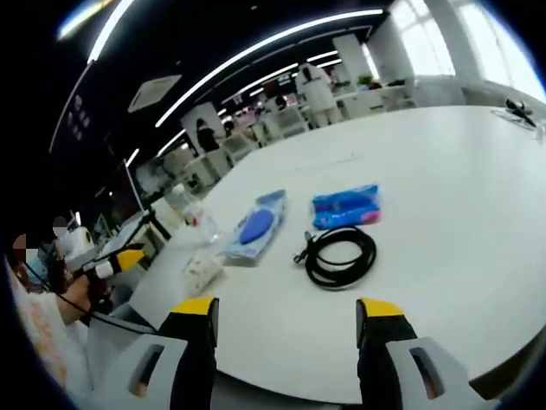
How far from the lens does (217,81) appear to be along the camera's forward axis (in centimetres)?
436.5

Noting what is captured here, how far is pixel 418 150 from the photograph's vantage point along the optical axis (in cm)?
39.1

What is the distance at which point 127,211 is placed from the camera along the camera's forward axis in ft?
2.084

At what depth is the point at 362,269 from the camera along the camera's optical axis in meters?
0.215

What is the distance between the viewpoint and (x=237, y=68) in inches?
167.48

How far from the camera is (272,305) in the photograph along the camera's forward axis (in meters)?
0.243

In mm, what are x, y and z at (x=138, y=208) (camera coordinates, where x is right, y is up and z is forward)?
(-555, -7, 603)

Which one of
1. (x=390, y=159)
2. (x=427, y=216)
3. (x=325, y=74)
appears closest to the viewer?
(x=427, y=216)

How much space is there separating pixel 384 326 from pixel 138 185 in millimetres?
5624

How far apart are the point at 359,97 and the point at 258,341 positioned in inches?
135.83

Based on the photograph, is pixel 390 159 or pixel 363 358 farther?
pixel 390 159

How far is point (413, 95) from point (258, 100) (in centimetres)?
311.4

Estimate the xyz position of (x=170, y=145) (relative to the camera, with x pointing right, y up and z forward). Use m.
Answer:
(-3.104, 1.829, 4.730)

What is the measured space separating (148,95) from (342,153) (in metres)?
3.465

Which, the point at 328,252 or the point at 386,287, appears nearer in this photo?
the point at 386,287

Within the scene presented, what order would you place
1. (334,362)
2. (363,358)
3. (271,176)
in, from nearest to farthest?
(363,358), (334,362), (271,176)

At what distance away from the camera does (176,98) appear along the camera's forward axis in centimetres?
358.4

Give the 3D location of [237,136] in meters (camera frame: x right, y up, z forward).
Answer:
(-0.567, 1.082, 2.724)

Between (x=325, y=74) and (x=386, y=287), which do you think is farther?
(x=325, y=74)

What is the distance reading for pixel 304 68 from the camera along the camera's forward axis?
7.068 feet

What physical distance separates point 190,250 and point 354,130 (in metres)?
0.845

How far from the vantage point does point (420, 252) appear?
190 millimetres

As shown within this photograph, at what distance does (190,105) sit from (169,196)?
9.529ft
